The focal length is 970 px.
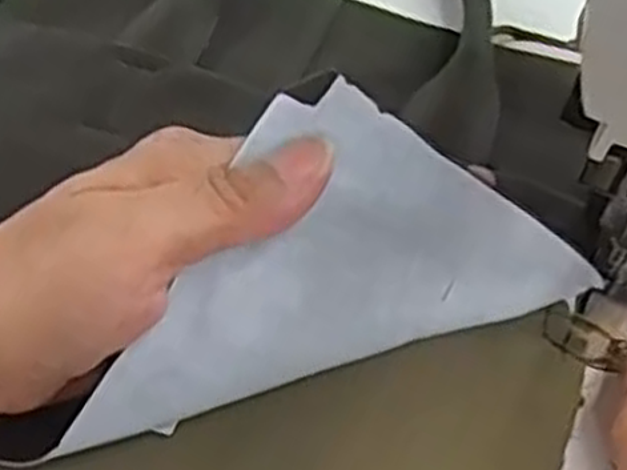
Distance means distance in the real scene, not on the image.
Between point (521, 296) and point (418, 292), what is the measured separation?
1.49 inches

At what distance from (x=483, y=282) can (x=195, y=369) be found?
91 millimetres

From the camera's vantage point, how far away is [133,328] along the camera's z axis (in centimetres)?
24.0

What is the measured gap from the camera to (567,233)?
315 mm

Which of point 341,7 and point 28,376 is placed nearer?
point 28,376

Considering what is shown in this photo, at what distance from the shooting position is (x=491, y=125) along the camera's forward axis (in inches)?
13.79

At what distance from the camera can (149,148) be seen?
0.841 ft

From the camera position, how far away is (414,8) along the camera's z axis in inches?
15.25

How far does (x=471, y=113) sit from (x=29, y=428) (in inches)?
7.34

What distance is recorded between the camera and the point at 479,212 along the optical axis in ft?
0.912

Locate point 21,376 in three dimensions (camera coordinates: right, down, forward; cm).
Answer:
(-7.5, 3.6, 24.2)

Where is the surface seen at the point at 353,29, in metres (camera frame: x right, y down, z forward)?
(0.015, -0.078, 0.380)

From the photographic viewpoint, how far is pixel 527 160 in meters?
0.344

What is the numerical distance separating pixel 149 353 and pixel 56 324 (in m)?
0.036

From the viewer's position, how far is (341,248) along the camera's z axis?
27.2cm

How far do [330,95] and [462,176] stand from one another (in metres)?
0.043

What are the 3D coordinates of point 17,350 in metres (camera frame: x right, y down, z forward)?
(-0.073, 0.029, 0.233)

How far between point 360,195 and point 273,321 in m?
0.043

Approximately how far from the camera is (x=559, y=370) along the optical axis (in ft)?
0.990
